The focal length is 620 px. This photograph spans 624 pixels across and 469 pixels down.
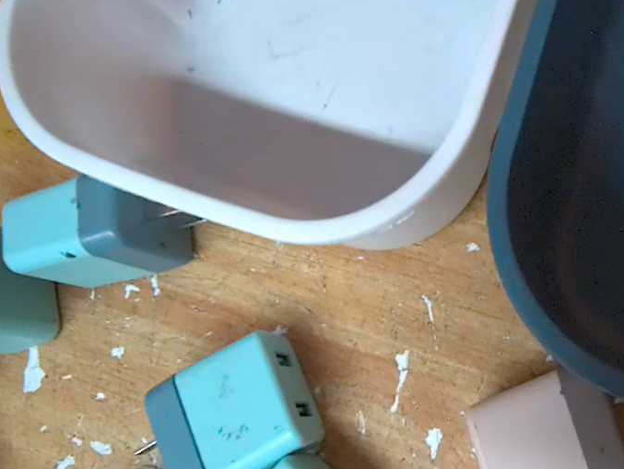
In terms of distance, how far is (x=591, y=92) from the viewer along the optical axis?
0.689 feet

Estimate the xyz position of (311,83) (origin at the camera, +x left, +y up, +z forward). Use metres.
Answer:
(-0.003, 0.055, 0.264)

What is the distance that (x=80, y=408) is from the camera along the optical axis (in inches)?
10.84

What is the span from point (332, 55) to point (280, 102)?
0.089 feet

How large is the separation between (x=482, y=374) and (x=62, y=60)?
173mm

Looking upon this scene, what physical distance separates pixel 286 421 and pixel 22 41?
0.14 m

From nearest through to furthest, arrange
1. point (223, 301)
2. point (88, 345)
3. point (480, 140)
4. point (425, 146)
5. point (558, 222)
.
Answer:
point (480, 140) → point (558, 222) → point (425, 146) → point (223, 301) → point (88, 345)

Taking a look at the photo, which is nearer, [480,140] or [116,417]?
[480,140]

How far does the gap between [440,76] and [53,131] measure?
0.420 feet

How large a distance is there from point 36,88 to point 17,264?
0.186 ft

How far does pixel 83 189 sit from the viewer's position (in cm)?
24.4

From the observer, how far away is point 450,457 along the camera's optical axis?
209 millimetres

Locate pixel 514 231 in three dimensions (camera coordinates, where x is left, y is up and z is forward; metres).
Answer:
(-0.054, 0.001, 0.159)

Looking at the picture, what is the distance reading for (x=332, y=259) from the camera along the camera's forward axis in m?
0.24

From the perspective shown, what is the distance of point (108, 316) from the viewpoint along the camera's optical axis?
280mm

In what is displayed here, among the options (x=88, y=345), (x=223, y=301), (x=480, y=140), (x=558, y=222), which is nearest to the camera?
(x=480, y=140)

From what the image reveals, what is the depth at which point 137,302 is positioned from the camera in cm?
27.6

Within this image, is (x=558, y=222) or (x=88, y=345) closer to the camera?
(x=558, y=222)

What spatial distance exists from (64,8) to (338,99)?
0.09 metres

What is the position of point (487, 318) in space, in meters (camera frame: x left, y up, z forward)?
(-0.063, -0.028, 0.215)

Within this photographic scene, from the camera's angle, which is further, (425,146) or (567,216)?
(425,146)

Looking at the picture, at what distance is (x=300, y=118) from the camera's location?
10.33 inches

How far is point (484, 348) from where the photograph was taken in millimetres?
213
